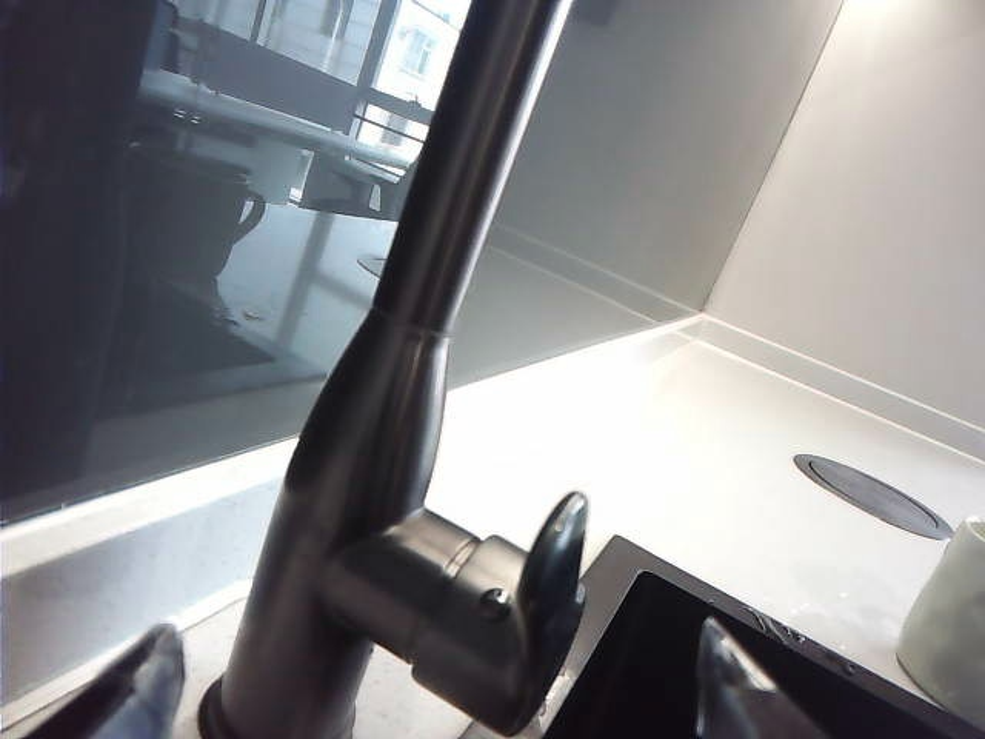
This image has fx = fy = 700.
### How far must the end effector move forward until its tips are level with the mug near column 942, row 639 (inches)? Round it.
8 in.

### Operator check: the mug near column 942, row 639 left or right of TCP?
Right.

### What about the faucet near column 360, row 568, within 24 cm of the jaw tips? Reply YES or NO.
YES.

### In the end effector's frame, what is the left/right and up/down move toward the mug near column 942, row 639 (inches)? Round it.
Right by 10 in; down by 10 in.

